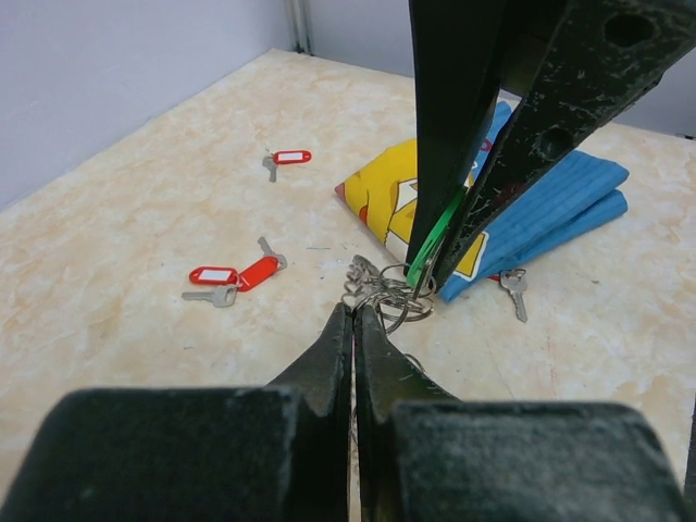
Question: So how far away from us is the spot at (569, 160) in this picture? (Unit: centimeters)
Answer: About 44.1 centimeters.

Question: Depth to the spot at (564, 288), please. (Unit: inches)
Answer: About 14.9 inches.

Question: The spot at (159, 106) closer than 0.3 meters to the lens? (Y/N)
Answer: N.

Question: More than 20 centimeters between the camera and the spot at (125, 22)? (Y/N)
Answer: Y.

